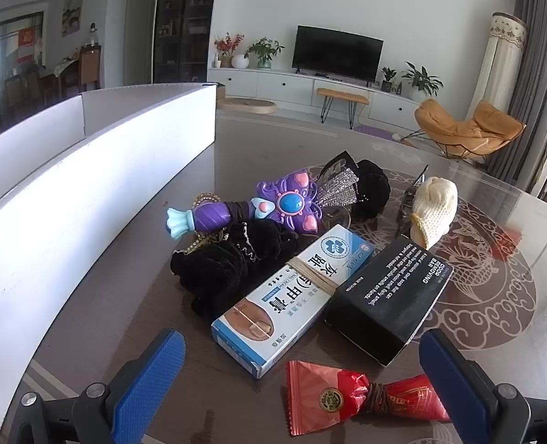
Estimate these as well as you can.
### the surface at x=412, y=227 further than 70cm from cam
Nope

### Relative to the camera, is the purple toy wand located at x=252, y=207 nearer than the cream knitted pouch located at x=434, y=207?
Yep

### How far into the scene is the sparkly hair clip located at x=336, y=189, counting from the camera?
30.2cm

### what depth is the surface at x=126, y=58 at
289.0cm

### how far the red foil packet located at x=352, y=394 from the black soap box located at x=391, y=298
8.8cm

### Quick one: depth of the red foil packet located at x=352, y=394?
15.5cm

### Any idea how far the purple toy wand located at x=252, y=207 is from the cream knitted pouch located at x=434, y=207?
23.7cm

